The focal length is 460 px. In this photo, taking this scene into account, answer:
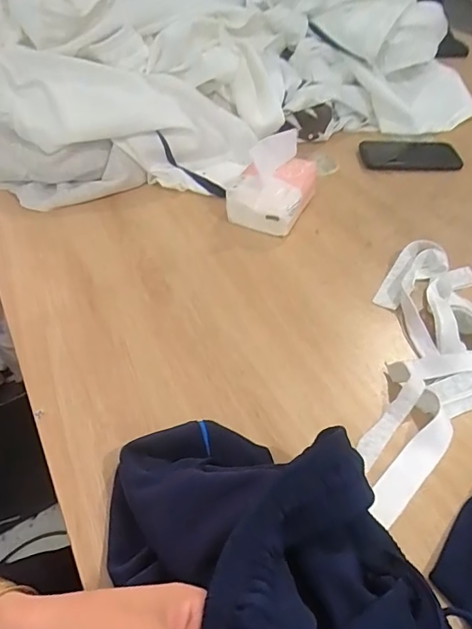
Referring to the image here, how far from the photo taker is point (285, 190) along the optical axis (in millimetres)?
594

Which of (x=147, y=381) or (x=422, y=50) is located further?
(x=422, y=50)

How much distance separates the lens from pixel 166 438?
0.383m

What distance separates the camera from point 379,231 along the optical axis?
0.626 m

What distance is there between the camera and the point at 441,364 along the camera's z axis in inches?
18.04

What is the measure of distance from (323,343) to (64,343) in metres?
0.274

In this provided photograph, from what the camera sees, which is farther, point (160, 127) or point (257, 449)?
point (160, 127)

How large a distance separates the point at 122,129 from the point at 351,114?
417 millimetres

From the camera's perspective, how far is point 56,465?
0.392 meters

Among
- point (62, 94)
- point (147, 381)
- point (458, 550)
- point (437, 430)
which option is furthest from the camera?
point (62, 94)

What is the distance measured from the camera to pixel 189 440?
14.88 inches

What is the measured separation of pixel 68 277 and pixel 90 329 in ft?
0.303

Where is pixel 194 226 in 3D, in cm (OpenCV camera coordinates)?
(-5.7, -12.0, 63.6)

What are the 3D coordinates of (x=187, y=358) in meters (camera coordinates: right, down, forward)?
(-0.049, 0.045, 0.471)

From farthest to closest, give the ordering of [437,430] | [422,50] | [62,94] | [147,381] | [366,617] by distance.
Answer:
[422,50] → [62,94] → [147,381] → [437,430] → [366,617]

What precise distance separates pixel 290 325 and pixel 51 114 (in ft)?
1.372

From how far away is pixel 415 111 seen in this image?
2.697 feet

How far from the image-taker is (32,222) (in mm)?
642

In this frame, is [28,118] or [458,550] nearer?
[458,550]

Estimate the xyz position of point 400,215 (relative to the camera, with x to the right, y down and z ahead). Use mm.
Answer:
(230, -137, 652)

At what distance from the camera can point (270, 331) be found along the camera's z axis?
48.9 centimetres

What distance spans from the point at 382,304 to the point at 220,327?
0.615 ft

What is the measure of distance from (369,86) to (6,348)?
0.762 meters
